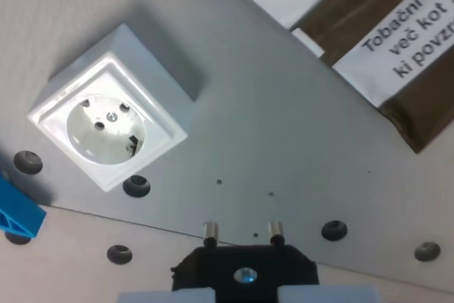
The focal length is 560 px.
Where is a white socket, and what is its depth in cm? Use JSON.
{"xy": [114, 110], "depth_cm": 30.2}
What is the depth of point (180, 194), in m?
0.367
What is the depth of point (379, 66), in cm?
31.2
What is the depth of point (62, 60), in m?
0.323
